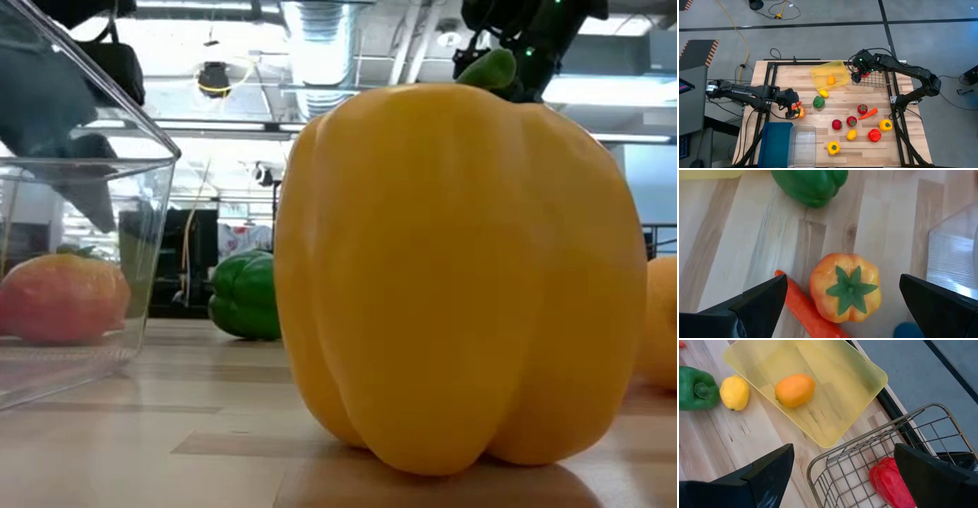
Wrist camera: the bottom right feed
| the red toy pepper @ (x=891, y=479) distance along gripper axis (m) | 0.098 |
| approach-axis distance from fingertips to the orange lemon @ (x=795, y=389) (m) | 0.185 |
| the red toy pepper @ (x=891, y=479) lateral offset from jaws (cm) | right: 8.6 |
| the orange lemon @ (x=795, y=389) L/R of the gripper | left |
